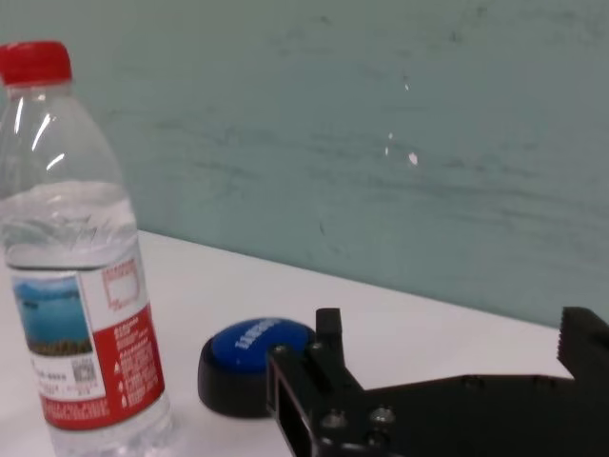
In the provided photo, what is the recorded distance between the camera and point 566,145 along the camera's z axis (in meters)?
0.398

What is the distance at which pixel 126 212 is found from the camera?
292 millimetres

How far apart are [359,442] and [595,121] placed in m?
0.348

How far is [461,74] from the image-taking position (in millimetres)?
429

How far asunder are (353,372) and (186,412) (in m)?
0.099

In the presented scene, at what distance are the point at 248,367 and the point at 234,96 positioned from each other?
1.128ft

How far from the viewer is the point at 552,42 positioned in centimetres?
38.2

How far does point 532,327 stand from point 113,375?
0.258m

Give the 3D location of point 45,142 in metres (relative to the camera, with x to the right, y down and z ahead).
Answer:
(-0.119, -0.042, 0.259)

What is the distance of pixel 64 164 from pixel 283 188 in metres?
0.338

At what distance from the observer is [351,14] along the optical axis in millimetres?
472

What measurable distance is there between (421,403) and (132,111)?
2.208ft

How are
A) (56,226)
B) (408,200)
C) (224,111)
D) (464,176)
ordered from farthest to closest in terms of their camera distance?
(224,111)
(408,200)
(464,176)
(56,226)

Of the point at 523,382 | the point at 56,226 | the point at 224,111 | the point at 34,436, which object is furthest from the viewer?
the point at 224,111

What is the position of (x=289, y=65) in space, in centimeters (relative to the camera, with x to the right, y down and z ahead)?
(-2.2, -15.7, 53.1)

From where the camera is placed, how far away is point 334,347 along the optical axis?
0.492ft

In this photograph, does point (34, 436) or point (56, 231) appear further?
point (34, 436)

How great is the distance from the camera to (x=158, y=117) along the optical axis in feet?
2.245

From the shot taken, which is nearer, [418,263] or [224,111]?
[418,263]

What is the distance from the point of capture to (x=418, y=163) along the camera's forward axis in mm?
477

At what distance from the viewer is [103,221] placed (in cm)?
27.4

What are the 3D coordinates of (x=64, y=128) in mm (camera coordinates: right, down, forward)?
(-113, -49, 263)

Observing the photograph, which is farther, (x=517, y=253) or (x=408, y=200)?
(x=408, y=200)
